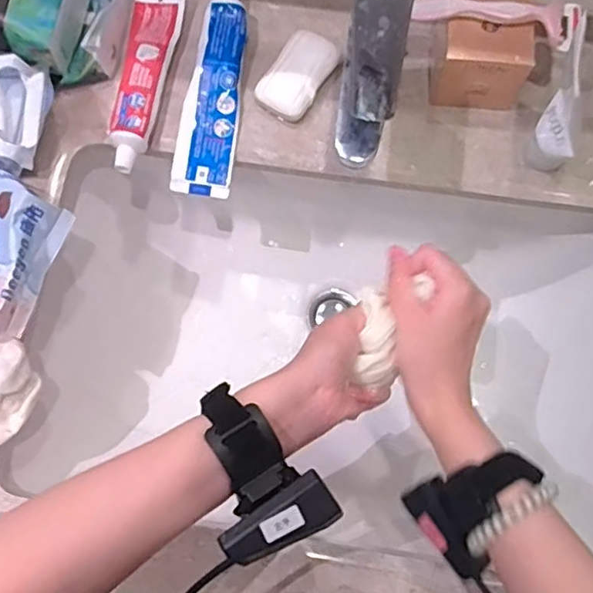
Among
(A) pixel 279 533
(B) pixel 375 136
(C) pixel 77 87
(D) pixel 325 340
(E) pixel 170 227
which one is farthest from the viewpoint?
(E) pixel 170 227

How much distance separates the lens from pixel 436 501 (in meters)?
0.40

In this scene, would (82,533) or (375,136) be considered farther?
(375,136)

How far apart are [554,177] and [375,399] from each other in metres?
0.28

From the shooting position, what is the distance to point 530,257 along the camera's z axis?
0.65 metres

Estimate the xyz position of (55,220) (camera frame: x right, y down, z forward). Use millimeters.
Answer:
(-196, -62, 498)

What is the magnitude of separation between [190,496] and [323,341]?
0.12 meters

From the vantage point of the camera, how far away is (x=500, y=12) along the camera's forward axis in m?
0.50

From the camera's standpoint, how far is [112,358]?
61.4 centimetres

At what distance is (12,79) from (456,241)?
0.48 meters

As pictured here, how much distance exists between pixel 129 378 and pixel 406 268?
0.34m

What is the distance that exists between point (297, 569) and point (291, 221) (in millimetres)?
385

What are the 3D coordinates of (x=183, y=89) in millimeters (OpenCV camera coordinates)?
(-102, -188, 558)

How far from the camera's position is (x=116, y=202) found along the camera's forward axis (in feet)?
2.10

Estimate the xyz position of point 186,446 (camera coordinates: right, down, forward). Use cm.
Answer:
(-6.2, 8.5, 33.8)

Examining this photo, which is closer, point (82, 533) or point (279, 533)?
point (82, 533)

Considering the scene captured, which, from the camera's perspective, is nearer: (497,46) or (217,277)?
(497,46)

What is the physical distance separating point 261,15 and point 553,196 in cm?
32.0

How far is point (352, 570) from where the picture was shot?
456 mm

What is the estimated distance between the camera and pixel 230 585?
1.494 ft

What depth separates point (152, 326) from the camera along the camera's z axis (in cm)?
65.2

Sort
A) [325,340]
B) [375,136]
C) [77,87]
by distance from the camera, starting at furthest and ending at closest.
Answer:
1. [77,87]
2. [375,136]
3. [325,340]

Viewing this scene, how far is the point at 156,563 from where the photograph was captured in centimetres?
45.2
